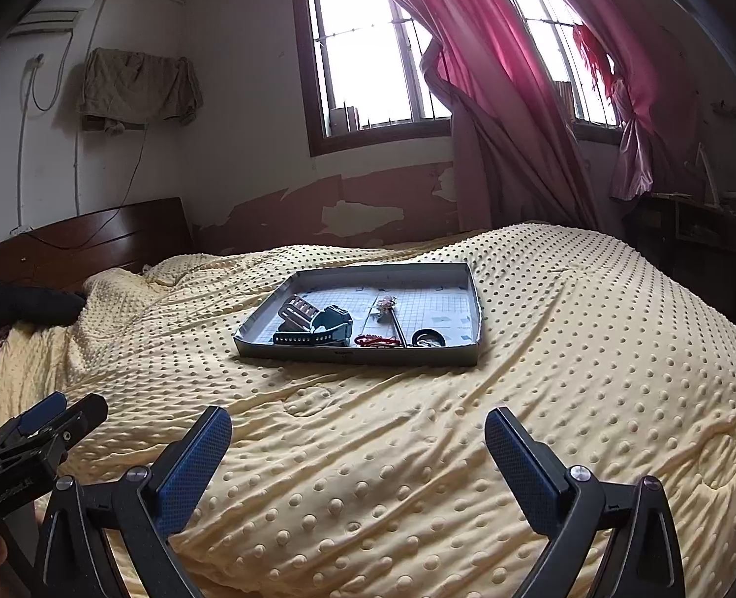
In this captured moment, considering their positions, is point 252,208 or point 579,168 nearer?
point 579,168

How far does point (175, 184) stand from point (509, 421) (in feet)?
6.30

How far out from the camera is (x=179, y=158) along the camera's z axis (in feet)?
4.71

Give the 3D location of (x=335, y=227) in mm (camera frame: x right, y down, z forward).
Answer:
(-146, -329, 1364)

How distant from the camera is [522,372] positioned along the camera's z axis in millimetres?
278

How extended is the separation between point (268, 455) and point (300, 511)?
0.08m

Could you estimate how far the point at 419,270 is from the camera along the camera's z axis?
552mm

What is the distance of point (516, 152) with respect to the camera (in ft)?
3.23

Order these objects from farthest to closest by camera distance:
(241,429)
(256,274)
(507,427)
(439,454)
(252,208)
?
(252,208)
(256,274)
(241,429)
(439,454)
(507,427)

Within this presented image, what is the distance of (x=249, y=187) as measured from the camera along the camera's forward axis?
1.40 meters

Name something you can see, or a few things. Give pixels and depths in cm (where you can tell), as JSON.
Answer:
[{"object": "pale yellow dotted bedspread", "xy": [560, 399], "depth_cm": 22.3}, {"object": "dark watch", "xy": [335, 320], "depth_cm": 41.6}, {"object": "shallow grey tray", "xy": [363, 357], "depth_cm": 36.2}, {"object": "small dark ring", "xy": [428, 336]}, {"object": "dark wooden headboard", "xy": [83, 240]}, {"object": "pale-strapped watch", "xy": [297, 311], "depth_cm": 42.9}]

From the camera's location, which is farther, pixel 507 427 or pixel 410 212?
pixel 410 212

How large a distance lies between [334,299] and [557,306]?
1.207 ft

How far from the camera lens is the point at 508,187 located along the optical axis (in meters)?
1.06

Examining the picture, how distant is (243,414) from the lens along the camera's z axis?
0.950 ft

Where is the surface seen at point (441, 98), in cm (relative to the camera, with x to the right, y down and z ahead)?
(31.6, -86.5, 106.9)

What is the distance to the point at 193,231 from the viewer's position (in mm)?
1573

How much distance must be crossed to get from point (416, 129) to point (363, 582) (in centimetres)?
136.5
